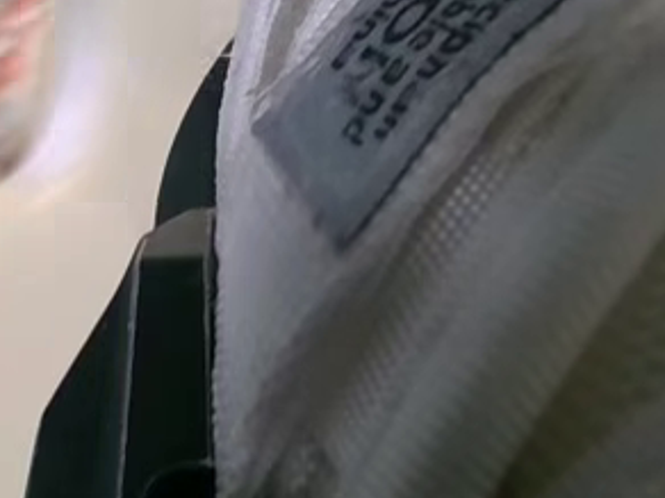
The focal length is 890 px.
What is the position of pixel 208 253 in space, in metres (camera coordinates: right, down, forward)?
(-0.009, 0.000, 0.067)

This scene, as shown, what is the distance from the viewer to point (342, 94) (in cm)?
6.6

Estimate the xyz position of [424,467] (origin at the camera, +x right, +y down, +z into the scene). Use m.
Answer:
(0.006, 0.015, 0.065)

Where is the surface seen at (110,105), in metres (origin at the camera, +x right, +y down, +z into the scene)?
(-0.068, -0.044, 0.265)

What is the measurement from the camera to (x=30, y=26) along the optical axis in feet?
0.995

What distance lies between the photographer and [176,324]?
0.064 metres

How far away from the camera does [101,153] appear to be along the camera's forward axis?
0.268m

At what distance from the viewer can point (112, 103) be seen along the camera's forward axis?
0.266 meters

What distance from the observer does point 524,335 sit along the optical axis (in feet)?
0.213

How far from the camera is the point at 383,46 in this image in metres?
0.066

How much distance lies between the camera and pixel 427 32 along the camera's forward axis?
6.5 centimetres

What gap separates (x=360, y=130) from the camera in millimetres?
64
